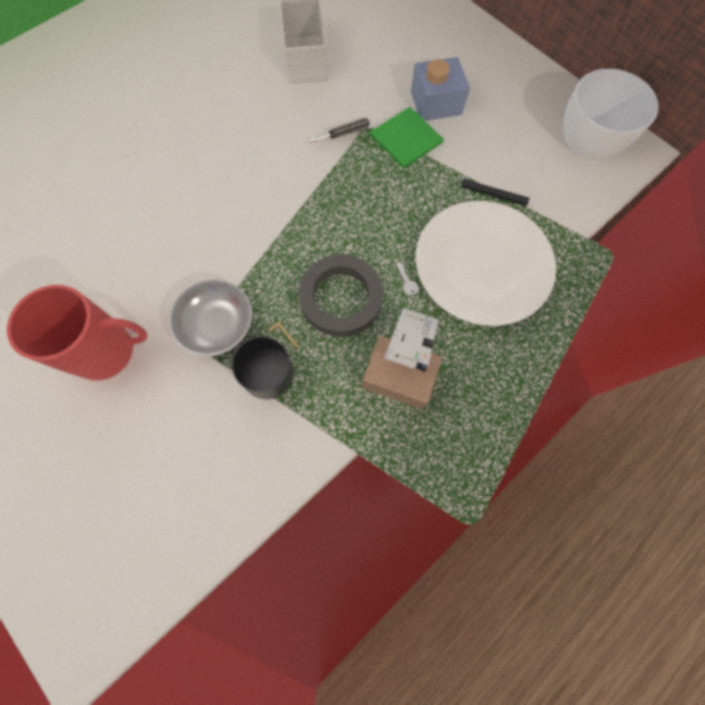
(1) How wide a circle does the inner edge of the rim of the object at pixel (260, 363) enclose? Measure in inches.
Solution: 2.7 inches
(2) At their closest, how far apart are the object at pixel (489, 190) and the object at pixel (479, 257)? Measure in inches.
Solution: 1.0 inches
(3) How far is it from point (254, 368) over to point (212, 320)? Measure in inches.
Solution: 3.6 inches
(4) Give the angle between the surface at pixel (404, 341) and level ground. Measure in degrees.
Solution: 37°
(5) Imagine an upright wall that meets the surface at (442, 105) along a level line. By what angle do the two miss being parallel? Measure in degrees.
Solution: 0°
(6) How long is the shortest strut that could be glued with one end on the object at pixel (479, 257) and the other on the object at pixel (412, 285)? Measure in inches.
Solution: 0.5 inches
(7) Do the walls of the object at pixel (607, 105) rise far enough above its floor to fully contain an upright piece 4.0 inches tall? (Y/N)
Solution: N
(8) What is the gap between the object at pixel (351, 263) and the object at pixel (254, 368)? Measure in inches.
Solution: 2.1 inches
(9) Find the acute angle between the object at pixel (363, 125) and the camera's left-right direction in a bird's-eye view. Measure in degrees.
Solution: 24°
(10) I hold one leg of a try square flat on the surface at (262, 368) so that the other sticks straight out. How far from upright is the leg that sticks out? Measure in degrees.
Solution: 0°
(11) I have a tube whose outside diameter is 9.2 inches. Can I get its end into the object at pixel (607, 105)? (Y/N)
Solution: N
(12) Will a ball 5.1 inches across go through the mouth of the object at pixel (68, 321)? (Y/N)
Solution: N
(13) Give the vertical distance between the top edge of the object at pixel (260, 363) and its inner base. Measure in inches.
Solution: 1.7 inches
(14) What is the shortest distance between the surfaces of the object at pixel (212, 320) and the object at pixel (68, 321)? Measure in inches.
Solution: 1.0 inches
